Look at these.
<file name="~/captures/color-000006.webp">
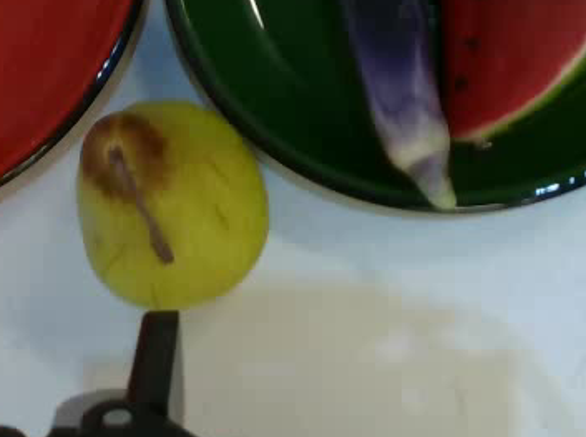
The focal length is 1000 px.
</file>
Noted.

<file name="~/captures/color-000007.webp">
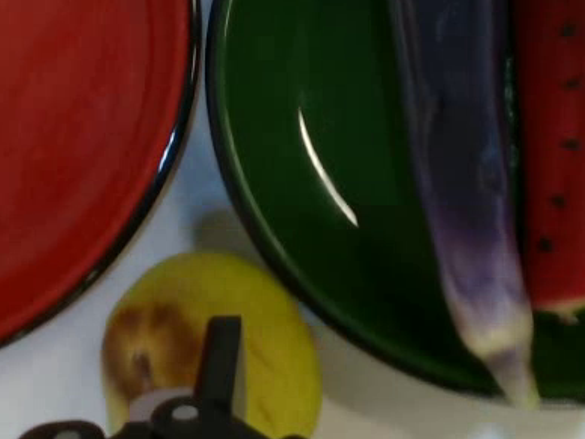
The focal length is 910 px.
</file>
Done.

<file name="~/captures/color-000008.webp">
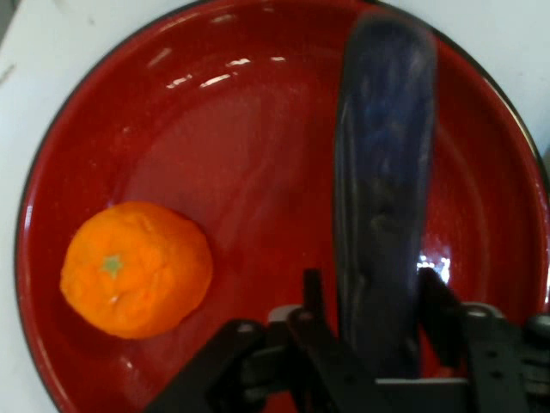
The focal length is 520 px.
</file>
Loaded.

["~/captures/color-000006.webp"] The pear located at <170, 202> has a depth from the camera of 0.333 m.
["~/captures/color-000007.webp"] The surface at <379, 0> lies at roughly 0.340 m from the camera.
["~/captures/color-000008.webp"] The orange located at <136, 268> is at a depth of 0.216 m.
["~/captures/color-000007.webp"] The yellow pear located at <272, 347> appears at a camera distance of 0.282 m.
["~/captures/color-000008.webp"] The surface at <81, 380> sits 0.243 m from the camera.
